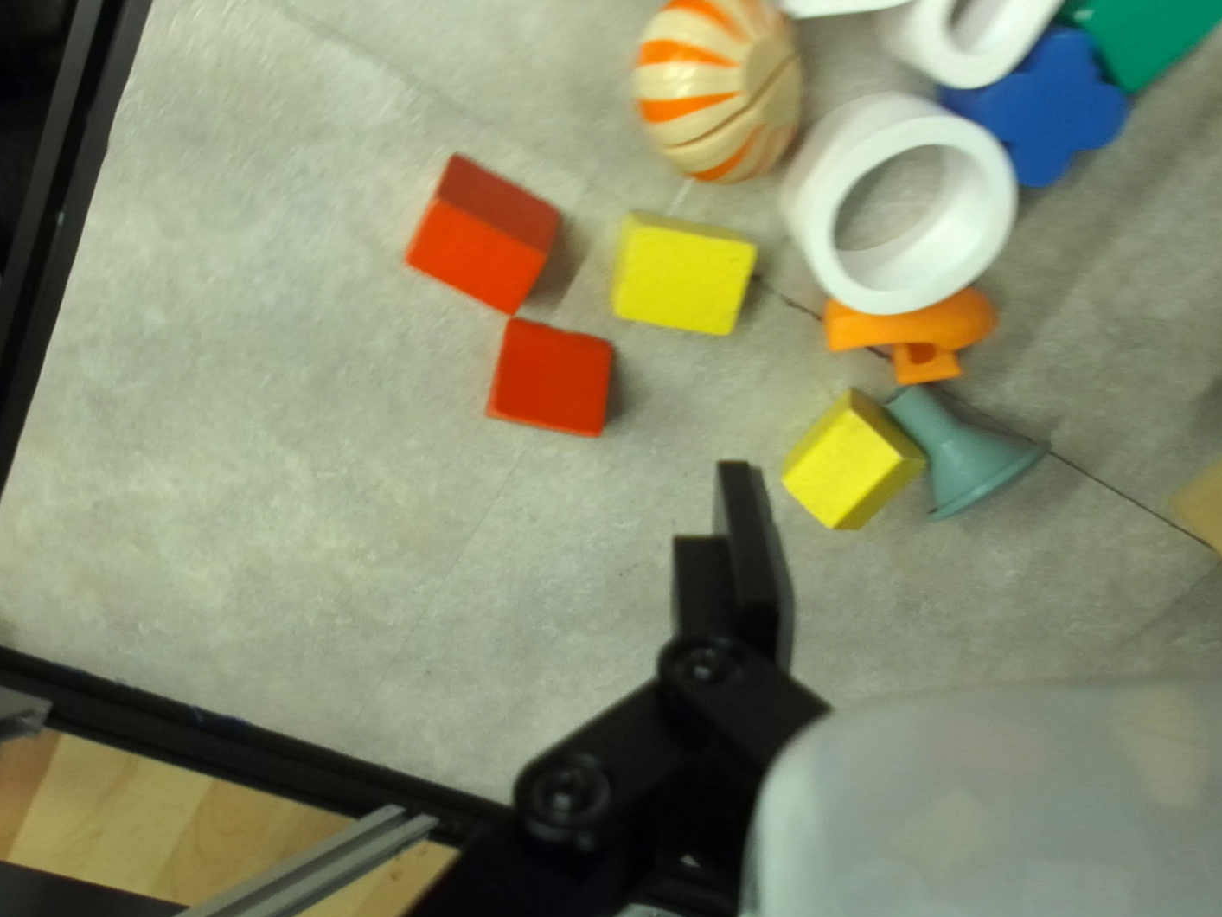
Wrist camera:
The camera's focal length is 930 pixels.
What gripper opening do I need for the yellow block located at (684, 260)? (in centimetres) Digits only.
4.3
between the yellow block located at (684, 260) and the orange-striped ball located at (719, 73) which is further from camera
yellow block
